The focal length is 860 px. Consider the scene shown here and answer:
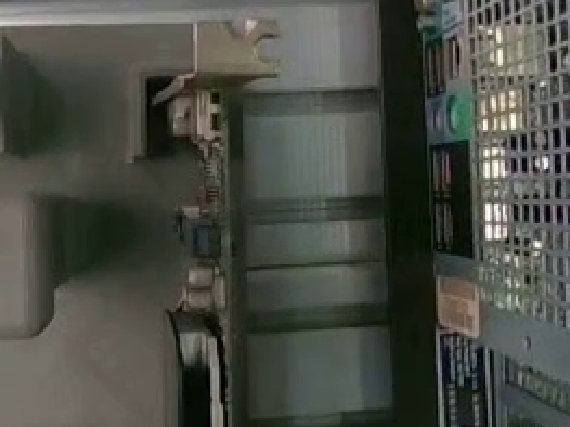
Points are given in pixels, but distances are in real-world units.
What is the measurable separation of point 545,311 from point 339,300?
0.11 metres

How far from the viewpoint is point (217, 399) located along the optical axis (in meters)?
0.23

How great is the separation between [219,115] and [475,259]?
0.09 metres

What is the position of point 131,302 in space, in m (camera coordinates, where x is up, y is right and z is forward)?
(-0.032, -0.056, 0.304)

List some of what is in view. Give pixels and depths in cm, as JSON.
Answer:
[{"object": "gpu", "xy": [202, 421], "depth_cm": 22.9}]

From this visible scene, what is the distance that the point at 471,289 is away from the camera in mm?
271

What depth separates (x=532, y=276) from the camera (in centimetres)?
22.7

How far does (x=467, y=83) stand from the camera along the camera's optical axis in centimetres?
26.7

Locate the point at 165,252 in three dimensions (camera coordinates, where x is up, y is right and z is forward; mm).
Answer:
(-14, -43, 305)

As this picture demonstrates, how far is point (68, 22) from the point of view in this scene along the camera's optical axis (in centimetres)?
30.3

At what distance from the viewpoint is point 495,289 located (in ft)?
0.83

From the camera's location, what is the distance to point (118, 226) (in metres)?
0.30

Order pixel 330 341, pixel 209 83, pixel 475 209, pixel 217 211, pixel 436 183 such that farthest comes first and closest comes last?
pixel 330 341 → pixel 436 183 → pixel 475 209 → pixel 217 211 → pixel 209 83

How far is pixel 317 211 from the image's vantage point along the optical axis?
0.32 m

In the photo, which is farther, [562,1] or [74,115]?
[74,115]

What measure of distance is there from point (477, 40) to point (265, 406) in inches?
5.94

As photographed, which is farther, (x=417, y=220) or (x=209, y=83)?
(x=417, y=220)

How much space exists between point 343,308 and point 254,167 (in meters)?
0.06
